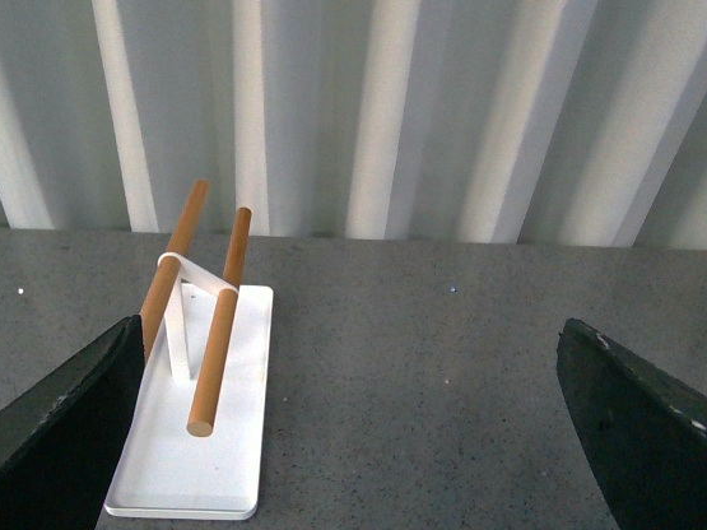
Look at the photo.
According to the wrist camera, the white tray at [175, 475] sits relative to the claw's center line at 27 centimeters down.
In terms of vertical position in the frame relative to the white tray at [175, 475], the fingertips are further up.
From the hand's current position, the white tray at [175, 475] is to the left.
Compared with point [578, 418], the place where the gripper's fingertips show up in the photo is higher.
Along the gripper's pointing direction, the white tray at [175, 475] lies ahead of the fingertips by 16 centimeters.
